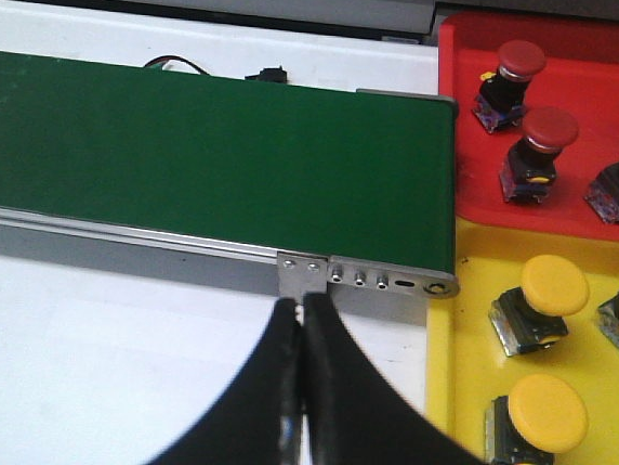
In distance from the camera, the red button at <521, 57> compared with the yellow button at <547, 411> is farther.
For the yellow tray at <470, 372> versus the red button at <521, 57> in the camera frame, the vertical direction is down.
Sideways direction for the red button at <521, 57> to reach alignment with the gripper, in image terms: left.
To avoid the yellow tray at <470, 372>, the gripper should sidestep left.
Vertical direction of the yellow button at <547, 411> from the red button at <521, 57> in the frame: down
